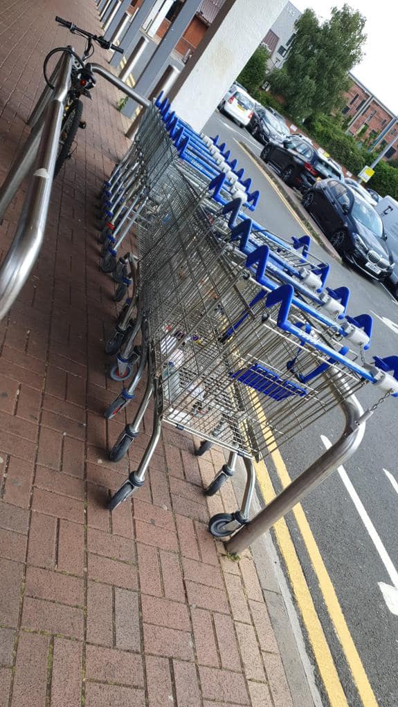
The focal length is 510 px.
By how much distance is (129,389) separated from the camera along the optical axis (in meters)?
3.10

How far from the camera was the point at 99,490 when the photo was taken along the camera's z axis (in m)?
2.78

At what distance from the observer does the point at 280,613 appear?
298cm

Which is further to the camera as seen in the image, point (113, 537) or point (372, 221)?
point (372, 221)

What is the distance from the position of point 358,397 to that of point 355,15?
4117cm

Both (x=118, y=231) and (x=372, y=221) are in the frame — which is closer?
(x=118, y=231)

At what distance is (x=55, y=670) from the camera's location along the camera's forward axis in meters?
1.95

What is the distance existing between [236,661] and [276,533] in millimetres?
1262

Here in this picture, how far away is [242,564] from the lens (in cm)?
309

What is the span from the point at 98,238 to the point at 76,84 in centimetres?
156

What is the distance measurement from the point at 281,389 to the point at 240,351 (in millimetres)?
308

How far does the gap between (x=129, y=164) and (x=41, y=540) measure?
434 centimetres

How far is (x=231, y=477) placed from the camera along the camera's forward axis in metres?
3.74

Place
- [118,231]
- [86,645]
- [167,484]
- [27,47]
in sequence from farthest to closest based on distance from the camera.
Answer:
[27,47]
[118,231]
[167,484]
[86,645]

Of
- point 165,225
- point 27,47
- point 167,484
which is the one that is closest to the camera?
point 167,484

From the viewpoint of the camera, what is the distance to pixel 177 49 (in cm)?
3559

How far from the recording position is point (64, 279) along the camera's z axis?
13.8ft

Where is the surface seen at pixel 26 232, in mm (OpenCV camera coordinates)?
(-370, -259, 1093)

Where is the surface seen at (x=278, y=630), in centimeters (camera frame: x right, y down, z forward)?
(45, 156, 286)

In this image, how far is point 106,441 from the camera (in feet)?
10.2

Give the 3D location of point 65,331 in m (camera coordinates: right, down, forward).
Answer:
(-0.96, -0.16, 3.66)

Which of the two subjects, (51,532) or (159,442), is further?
(159,442)

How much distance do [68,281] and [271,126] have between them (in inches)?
696
